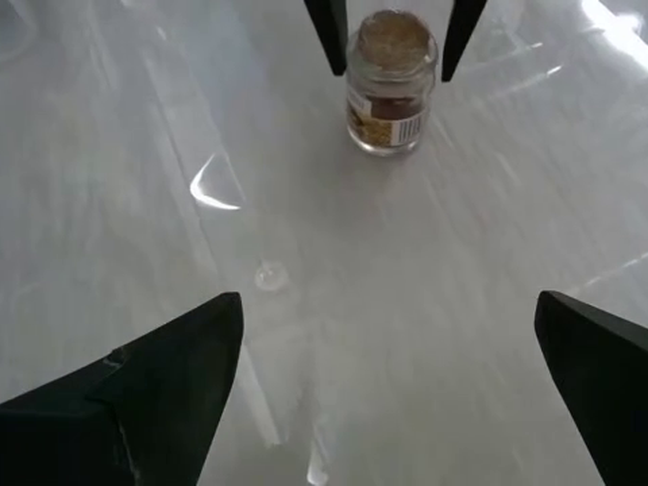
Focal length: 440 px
Any idea how far the spot at pixel (527, 77) is from the spot at pixel (419, 197)?
Options: 22.4 cm | 10.2 cm
10.2 cm
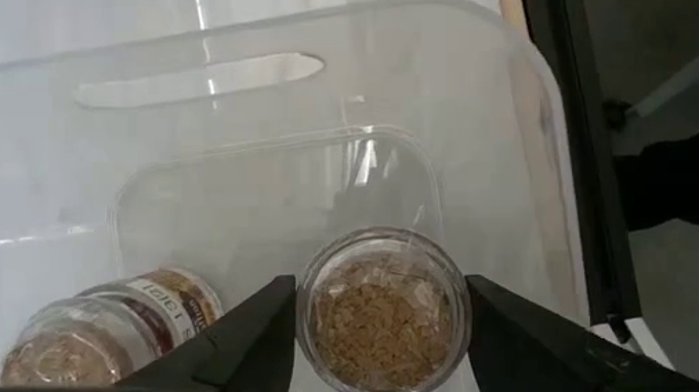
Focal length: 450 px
Any idea how far the spot at pixel (438, 199) is from the spot at pixel (543, 123)?
Options: 9.8 cm | 21.4 cm | 4.5 cm
4.5 cm
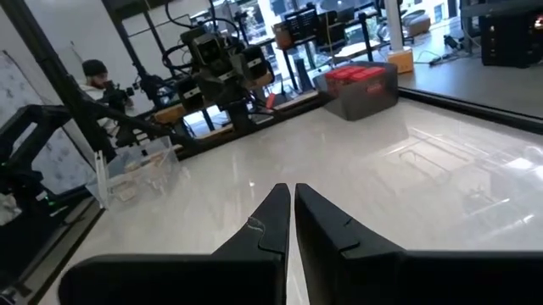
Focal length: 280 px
Any idea how far the spot at pixel (62, 32) is from the spot at pixel (321, 210)?
Options: 414.7 cm | 1202.9 cm | 706.3 cm
414.7 cm
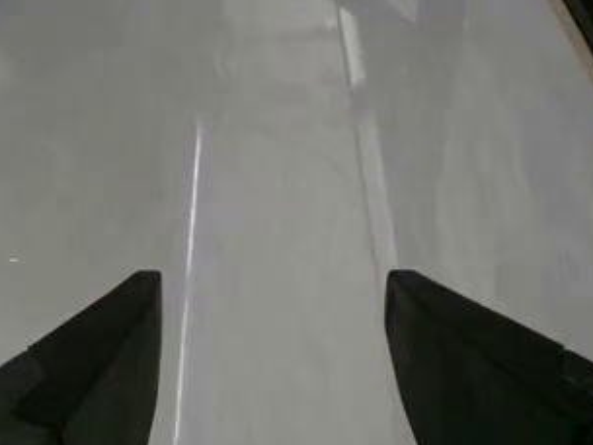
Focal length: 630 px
Any idea how far the spot at pixel (116, 26) is from the spot at pixel (180, 373)?
Options: 21.6 cm | 34.0 cm
21.6 cm
